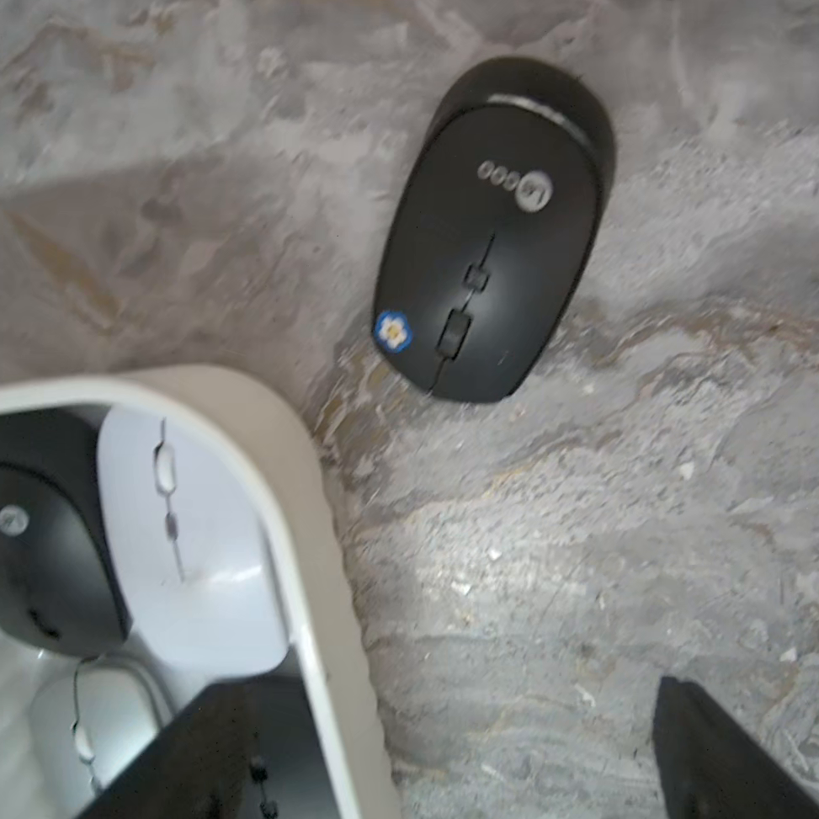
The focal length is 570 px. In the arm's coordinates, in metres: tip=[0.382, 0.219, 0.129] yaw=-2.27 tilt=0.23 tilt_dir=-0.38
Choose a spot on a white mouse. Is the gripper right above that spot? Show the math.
White mouse: pixel (188, 545)
Going straight down, the gripper lands at: (483, 455)
Offset right in the image ≈ -0.098 m
Offset up in the image ≈ -0.023 m
Image right, in the arm's axes = (cos(yaw), sin(yaw)) = (cos(-2.27), sin(-2.27)) = (-0.644, -0.765)
Image up, in the arm's axes = (-sin(yaw), cos(yaw)) = (0.765, -0.644)
Move = offset right × image right + offset up × image up = -0.098 × (-0.644, -0.765) + (-0.023) × (0.765, -0.644) = (0.046, 0.090) m
New position = tip + move = (0.382, 0.219) + (0.046, 0.090) = (0.428, 0.309) m
Distance to move = √(0.046² + 0.090²) = 0.101 m
Lined up (within 0.02 m)? 0.101 ≥ 0.02, so no
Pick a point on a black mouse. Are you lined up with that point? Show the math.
Black mouse: pixel (502, 204)
Going straight down, the gripper lands at: (483, 455)
Offset right in the image ≈ 0.004 m
Offset up in the image ≈ 0.082 m
Image right, in the arm's axes = (cos(yaw), sin(yaw)) = (cos(-2.27), sin(-2.27)) = (-0.644, -0.765)
Image up, in the arm's axes = (-sin(yaw), cos(yaw)) = (0.765, -0.644)
Move = offset right × image right + offset up × image up = 0.004 × (-0.644, -0.765) + 0.082 × (0.765, -0.644) = (0.060, -0.056) m
New position = tip + move = (0.382, 0.219) + (0.060, -0.056) = (0.442, 0.163) m
Distance to move = √(0.060² + (-0.056)²) = 0.082 m
Lined up (within 0.02 m)? 0.082 ≥ 0.02, so no
